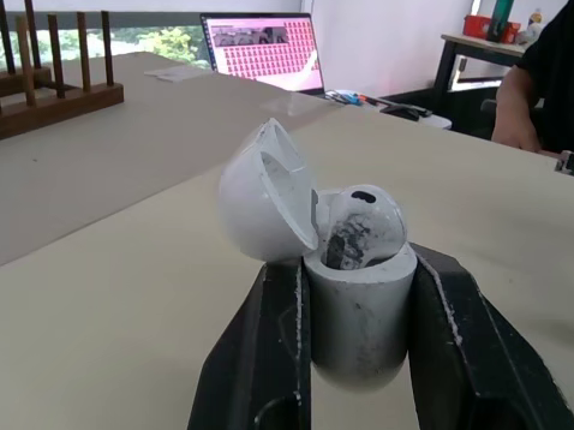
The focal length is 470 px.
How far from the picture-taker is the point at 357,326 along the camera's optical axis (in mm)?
78

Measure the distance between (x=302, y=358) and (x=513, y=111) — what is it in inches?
38.80

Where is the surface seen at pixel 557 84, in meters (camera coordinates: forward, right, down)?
(0.899, 0.532, -0.257)

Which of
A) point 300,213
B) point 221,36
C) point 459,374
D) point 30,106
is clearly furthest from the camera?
point 221,36

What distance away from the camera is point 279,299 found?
0.072 m

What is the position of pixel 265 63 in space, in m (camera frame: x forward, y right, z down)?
(1.062, -0.044, -0.334)

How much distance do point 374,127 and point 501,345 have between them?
524 mm

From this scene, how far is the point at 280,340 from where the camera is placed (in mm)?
65

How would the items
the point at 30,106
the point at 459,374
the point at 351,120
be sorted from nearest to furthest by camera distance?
the point at 459,374, the point at 30,106, the point at 351,120

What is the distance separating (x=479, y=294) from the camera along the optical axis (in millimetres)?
72

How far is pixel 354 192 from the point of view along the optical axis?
90 millimetres

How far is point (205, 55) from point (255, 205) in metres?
0.976

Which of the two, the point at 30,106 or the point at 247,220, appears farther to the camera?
the point at 30,106

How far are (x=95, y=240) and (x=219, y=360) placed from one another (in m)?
0.243

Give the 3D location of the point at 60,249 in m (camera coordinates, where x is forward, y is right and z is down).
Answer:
(0.276, -0.128, 0.020)

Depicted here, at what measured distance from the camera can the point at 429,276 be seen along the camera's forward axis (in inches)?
3.02

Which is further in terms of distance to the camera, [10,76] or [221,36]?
[221,36]

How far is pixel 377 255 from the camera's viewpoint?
0.084 metres

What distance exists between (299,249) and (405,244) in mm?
21

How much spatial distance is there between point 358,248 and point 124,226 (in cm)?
24.9

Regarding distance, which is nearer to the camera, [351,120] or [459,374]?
[459,374]

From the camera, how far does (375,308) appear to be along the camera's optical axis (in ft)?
0.253

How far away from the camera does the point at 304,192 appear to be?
93mm
